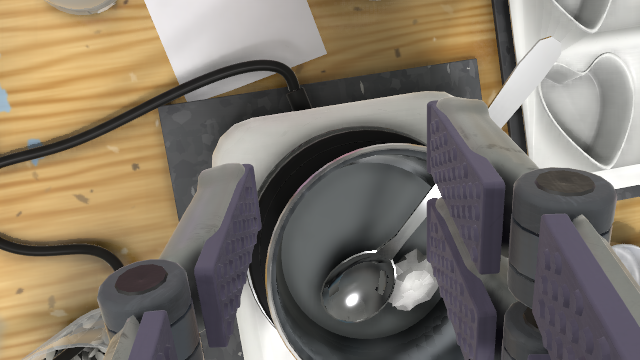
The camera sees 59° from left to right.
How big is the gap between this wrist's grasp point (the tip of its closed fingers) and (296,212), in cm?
13.4

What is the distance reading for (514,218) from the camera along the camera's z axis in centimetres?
9.2

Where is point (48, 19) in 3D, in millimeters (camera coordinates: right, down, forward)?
(-147, -87, 309)

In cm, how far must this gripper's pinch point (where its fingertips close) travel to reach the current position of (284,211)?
8.9

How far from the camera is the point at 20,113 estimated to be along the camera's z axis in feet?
1.019

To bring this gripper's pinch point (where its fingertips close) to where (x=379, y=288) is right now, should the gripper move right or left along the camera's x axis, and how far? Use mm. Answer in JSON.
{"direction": "right", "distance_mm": 22}

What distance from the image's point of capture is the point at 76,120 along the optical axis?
31.5 cm

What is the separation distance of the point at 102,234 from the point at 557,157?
0.261 metres

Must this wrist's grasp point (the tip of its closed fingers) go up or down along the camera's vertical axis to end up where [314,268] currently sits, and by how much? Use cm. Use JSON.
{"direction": "down", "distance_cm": 3.2}

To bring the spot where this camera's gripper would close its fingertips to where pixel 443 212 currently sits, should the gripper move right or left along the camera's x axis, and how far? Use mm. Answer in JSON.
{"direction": "right", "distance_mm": 24}

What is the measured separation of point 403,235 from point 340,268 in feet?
0.117

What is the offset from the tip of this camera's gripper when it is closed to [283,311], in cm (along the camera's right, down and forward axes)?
(-2.0, 4.3, 10.1)

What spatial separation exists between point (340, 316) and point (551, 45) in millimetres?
148

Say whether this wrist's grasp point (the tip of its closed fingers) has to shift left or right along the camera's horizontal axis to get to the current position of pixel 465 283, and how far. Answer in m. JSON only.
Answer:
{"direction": "right", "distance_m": 0.023}

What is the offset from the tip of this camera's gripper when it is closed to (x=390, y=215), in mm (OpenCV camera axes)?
(28, 7, 140)

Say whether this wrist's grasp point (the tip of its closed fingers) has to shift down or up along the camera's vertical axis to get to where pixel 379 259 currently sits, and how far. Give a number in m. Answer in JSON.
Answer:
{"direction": "down", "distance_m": 0.026}

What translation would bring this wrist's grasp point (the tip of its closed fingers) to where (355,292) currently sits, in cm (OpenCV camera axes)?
(1.1, 4.3, 13.6)

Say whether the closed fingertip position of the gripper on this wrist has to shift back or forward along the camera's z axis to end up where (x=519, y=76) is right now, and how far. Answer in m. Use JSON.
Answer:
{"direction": "forward", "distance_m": 0.074}

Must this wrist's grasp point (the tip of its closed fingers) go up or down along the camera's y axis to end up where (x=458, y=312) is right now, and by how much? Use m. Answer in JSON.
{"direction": "down", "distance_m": 0.018}

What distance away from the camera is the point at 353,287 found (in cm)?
26.6
